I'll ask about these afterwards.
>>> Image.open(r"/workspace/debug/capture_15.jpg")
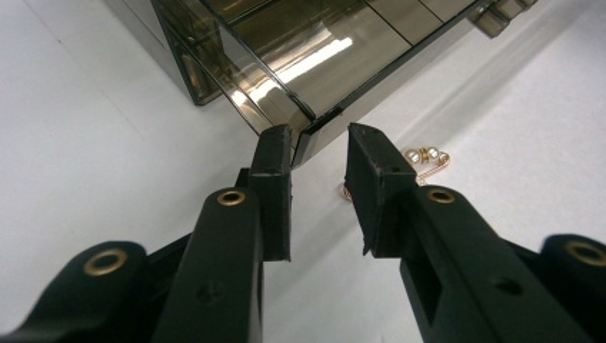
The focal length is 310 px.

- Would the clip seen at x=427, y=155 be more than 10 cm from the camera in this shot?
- yes
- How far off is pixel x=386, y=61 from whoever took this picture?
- about 17.3 cm
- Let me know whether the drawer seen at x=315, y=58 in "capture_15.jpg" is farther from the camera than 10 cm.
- yes
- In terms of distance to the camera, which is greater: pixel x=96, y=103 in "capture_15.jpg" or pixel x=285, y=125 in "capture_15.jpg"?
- pixel x=96, y=103 in "capture_15.jpg"
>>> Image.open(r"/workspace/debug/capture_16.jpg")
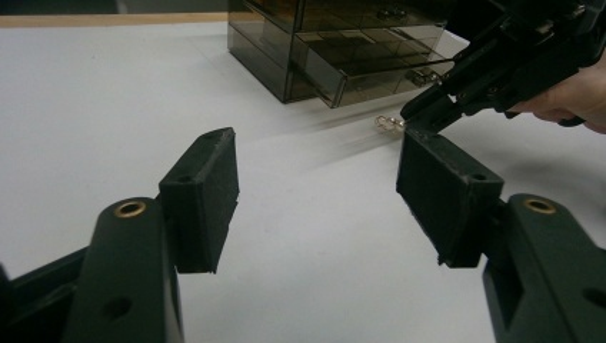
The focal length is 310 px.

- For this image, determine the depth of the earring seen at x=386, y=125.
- about 30.3 cm
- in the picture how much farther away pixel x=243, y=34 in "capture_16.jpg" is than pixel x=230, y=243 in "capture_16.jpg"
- about 15.4 cm
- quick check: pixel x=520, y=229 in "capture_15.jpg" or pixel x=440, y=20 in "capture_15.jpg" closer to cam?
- pixel x=520, y=229 in "capture_15.jpg"
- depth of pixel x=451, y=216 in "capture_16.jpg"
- about 8.0 cm
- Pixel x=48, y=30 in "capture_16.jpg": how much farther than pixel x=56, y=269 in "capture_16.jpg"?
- about 27.9 cm
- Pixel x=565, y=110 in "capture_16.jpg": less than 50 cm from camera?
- yes
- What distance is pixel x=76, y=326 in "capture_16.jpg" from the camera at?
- about 4.7 cm
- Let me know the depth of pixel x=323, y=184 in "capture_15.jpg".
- about 14.5 cm
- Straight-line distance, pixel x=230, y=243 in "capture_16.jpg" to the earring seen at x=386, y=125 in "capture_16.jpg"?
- about 19.3 cm
